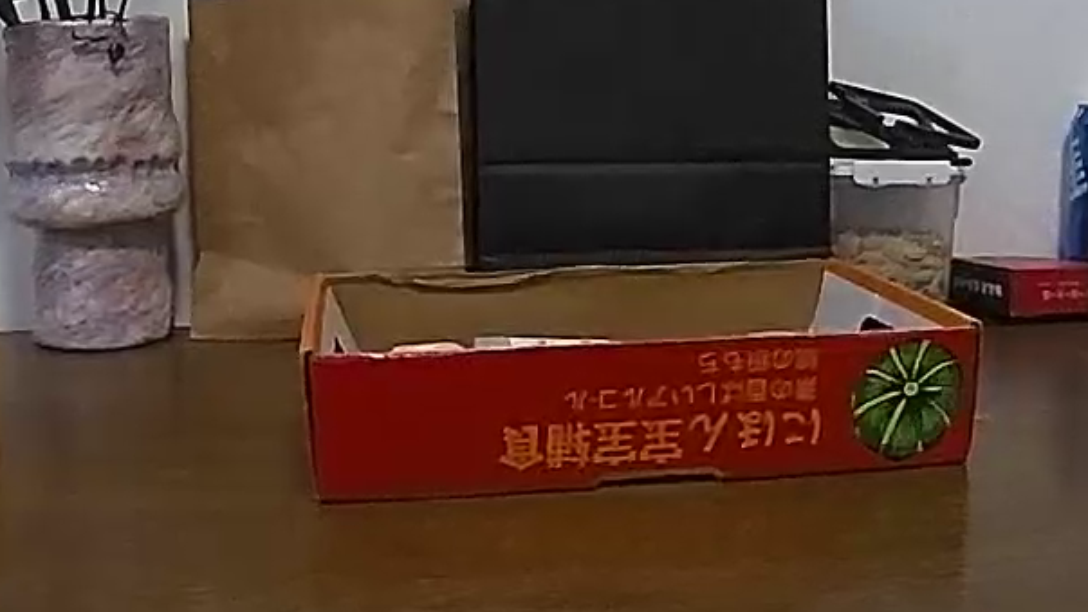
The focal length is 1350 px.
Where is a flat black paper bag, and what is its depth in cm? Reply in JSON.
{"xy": [650, 74], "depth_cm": 93.4}
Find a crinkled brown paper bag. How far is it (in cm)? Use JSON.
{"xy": [322, 148], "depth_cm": 97.9}
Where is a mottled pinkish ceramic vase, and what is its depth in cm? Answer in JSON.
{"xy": [92, 177], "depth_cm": 92.0}
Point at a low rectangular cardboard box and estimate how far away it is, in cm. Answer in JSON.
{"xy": [639, 412], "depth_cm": 62.1}
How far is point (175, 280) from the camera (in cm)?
100.7
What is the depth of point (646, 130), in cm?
94.0
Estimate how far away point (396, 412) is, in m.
0.608
